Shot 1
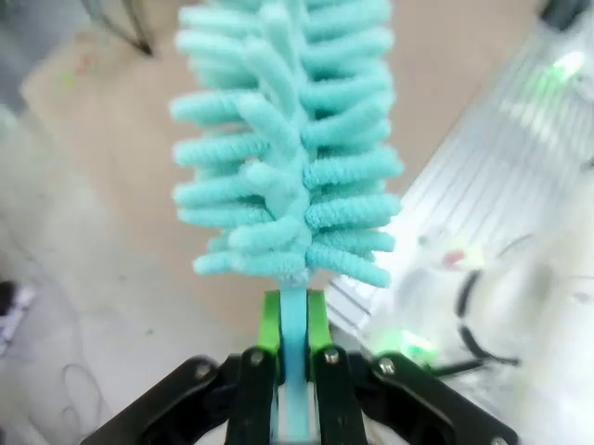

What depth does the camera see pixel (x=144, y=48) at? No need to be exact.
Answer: 466 millimeters
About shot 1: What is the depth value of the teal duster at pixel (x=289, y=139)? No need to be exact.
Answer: 103 millimeters
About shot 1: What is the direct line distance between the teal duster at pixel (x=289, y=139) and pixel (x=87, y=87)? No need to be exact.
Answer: 517 millimeters
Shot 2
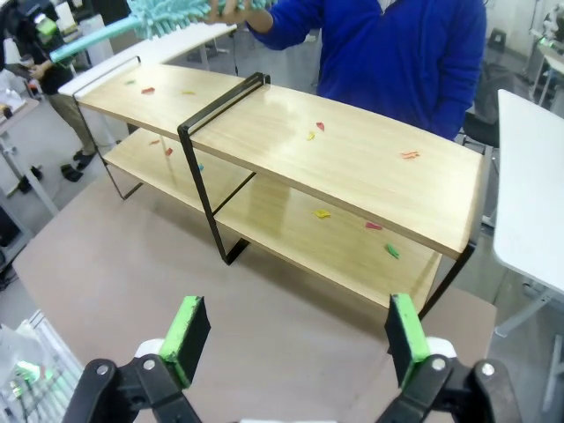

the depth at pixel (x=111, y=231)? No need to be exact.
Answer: 872 millimeters
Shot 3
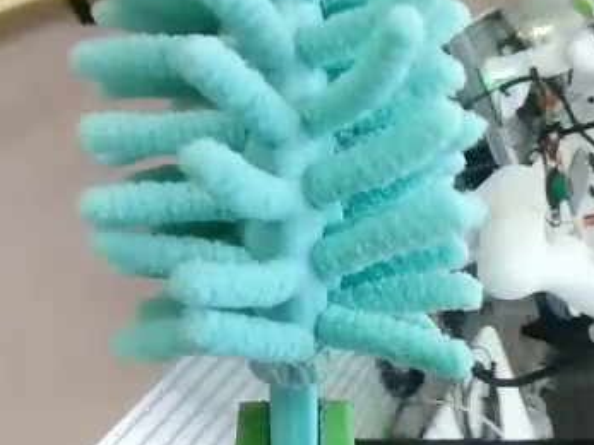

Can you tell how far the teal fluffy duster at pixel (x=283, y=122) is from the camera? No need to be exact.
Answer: 103 millimeters
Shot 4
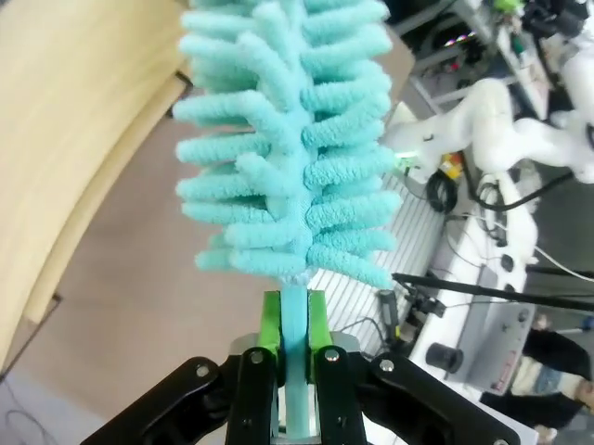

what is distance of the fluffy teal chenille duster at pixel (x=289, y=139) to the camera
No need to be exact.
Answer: 101 millimeters
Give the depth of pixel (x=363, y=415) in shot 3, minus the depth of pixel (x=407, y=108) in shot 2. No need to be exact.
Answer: 482 millimeters
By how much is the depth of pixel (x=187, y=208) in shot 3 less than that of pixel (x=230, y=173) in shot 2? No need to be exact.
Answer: 612 millimeters
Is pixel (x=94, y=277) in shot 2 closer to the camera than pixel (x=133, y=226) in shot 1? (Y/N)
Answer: N
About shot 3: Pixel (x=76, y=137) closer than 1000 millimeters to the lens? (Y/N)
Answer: Y
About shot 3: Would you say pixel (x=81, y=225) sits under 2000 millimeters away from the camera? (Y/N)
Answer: Y
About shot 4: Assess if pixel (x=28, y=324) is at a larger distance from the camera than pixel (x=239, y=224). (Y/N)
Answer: Y
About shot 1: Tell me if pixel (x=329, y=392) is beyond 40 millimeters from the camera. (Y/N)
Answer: Y
